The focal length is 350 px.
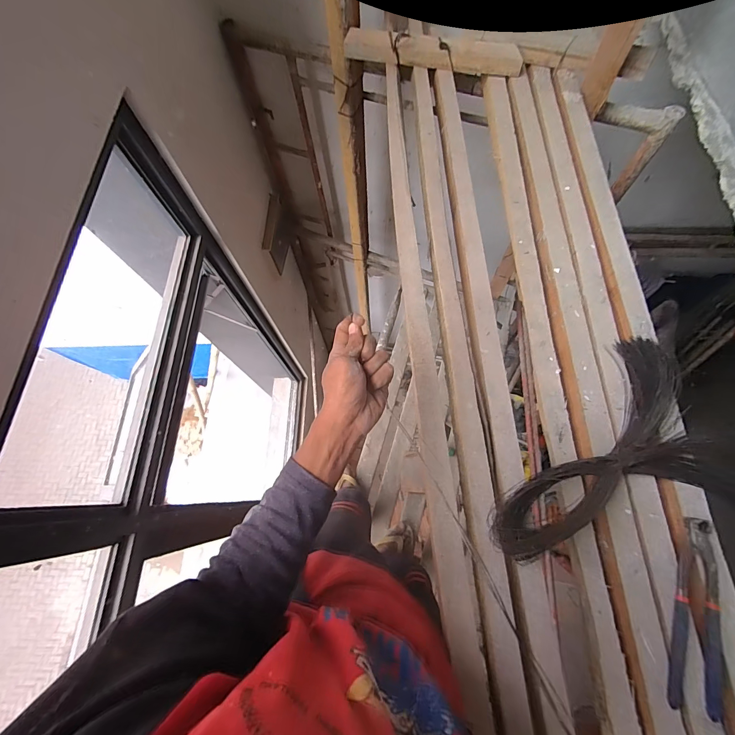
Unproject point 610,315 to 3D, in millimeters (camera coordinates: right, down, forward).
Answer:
(422, -91, 611)

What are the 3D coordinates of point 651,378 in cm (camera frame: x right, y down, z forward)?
(43.2, 1.7, 53.5)

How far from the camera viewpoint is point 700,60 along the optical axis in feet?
2.54

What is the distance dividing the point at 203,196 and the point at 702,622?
4.542ft

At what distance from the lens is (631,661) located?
0.47 metres

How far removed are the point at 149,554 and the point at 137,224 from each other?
0.79 metres

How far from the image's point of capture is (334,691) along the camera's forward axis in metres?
0.22

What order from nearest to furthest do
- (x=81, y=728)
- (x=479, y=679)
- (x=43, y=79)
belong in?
1. (x=81, y=728)
2. (x=479, y=679)
3. (x=43, y=79)

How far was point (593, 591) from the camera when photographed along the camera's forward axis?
49.6 cm

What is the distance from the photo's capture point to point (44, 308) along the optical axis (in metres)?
0.54

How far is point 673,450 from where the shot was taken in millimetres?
496

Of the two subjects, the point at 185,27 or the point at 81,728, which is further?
the point at 185,27

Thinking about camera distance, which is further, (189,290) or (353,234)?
(353,234)

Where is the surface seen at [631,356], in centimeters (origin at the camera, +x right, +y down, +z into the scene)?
(42.7, -1.8, 56.9)

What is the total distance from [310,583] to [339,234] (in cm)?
176.9

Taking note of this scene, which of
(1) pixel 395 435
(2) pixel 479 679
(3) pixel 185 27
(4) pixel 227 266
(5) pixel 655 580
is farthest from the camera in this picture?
(1) pixel 395 435

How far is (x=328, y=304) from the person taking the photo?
101.17 inches

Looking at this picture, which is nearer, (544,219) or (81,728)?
(81,728)

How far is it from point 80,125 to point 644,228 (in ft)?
8.20

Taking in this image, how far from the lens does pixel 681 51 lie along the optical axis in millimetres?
819

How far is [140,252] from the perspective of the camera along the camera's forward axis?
34.56 inches

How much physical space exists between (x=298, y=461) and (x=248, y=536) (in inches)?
3.17

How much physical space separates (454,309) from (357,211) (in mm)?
1008
